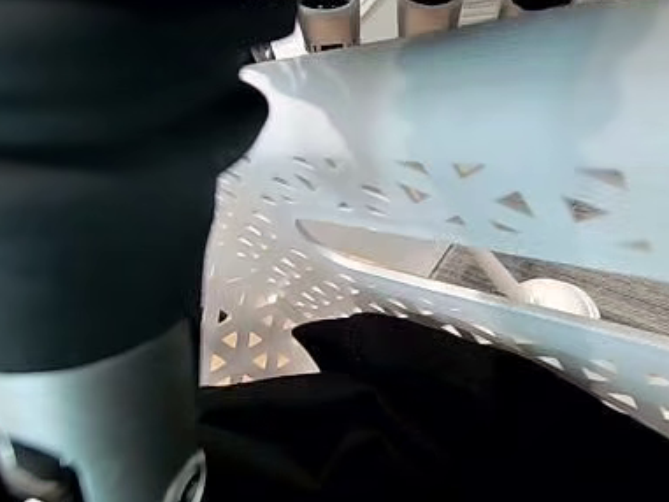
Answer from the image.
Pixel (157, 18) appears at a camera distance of 61mm.
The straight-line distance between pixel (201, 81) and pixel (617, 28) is 50mm.
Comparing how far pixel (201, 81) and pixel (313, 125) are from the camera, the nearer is pixel (201, 81).
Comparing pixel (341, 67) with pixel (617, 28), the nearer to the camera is pixel (617, 28).
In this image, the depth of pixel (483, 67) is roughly 77mm.
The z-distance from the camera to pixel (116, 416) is 82mm.
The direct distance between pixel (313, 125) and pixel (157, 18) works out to 51mm.
